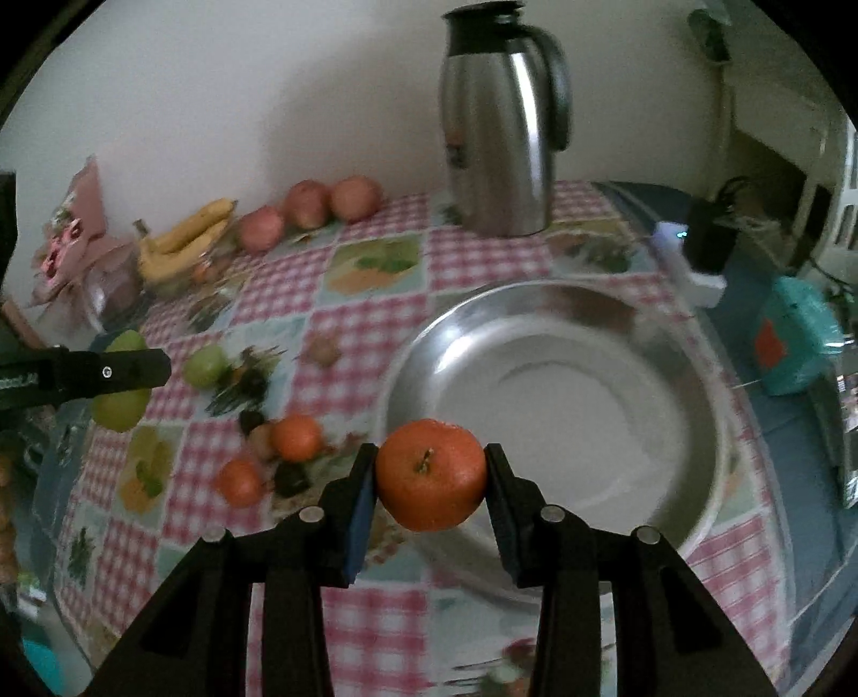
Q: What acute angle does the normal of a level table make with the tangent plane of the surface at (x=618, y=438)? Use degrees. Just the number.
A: 88
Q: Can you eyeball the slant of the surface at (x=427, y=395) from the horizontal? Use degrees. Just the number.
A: 40
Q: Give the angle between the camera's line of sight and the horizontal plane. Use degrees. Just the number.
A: 50
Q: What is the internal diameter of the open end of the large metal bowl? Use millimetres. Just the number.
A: 213
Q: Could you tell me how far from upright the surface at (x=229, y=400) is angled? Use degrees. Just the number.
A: 90
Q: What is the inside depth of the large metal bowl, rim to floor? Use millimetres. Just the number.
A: 30
